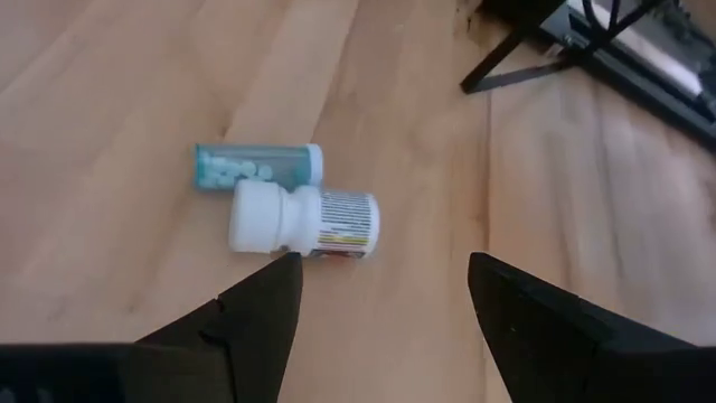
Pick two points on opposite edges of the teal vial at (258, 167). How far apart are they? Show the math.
True size ≈ 6.2 cm
Edge pixels: (195, 167), (321, 167)
Size in pixels = 321 - 195 = 126 px
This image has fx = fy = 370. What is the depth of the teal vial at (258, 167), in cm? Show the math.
Distance = focal length · true size / size in pixels = 370 · 6.2 / 126 = 18.2 cm
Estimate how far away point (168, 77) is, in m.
0.199
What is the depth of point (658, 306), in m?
0.308
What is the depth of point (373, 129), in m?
0.247
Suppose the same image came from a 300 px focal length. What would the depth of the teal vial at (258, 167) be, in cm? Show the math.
Distance = focal length · true size / size in pixels = 300 · 6.2 / 126 = 14.8 cm
